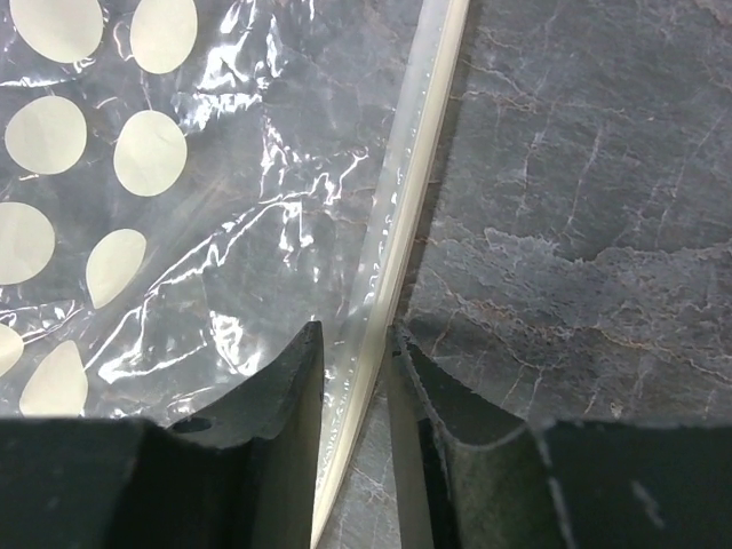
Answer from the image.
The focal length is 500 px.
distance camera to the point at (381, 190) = 6 inches
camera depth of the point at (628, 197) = 5 inches
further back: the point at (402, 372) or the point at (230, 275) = the point at (230, 275)
